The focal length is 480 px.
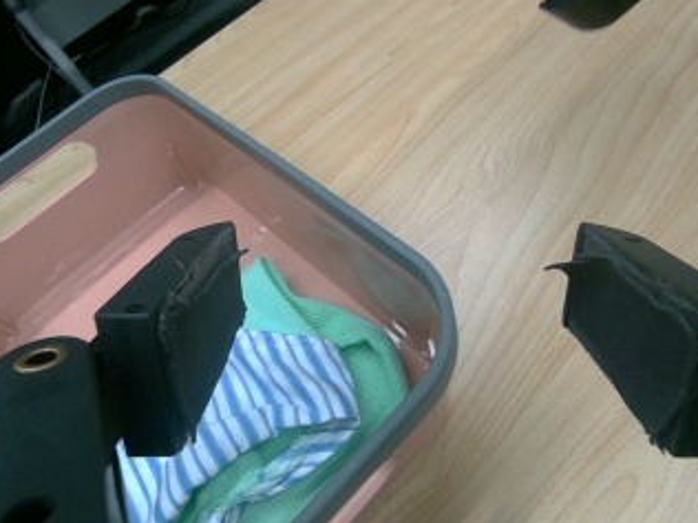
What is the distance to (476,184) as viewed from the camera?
29.4 centimetres

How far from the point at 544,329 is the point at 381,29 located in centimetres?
29.7

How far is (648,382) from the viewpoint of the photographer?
0.08 metres

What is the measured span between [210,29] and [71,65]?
54.5 cm

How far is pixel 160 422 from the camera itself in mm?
77

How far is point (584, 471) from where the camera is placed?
200 millimetres

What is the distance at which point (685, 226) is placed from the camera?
0.24 metres

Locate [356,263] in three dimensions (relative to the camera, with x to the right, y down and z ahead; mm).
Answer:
(4, 1, 225)

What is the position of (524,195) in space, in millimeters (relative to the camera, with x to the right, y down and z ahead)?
(105, -39, 281)

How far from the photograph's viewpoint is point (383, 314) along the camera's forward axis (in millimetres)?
251

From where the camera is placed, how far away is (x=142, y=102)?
0.985 feet

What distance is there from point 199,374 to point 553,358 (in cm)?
19.1

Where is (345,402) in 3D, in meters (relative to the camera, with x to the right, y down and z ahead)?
(-0.001, 0.063, 0.215)

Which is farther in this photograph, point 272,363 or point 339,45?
point 339,45

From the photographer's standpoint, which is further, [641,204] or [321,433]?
[641,204]

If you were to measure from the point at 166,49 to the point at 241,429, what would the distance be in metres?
1.94

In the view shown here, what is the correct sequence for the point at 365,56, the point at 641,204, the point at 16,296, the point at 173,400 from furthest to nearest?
the point at 365,56
the point at 16,296
the point at 641,204
the point at 173,400

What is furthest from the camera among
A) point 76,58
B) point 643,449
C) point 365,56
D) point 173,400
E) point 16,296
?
point 76,58

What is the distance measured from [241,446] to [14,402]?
15.4cm

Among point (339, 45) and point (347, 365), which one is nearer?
point (347, 365)

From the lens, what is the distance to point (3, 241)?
0.30 meters

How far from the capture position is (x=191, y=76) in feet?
1.45

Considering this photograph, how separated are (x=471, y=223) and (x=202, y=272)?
0.21 metres
